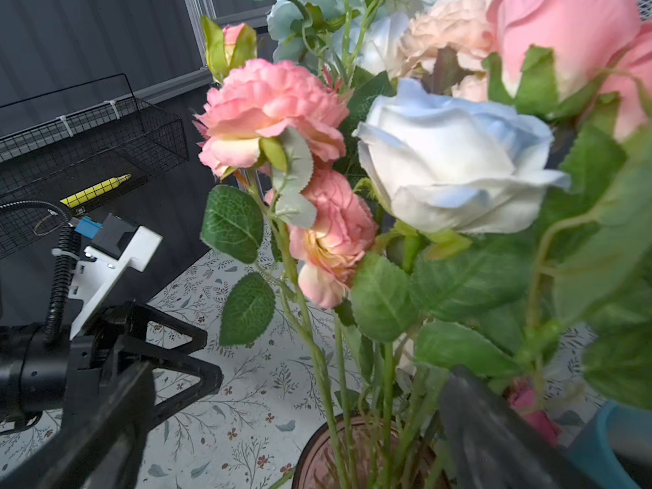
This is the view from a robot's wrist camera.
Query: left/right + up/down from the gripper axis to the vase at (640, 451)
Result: 233 millimeters right, then 158 millimeters down
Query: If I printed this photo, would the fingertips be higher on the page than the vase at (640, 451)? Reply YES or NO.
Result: YES
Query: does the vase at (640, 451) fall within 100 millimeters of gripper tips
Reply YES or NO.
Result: NO
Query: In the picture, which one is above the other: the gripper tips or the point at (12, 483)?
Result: the gripper tips
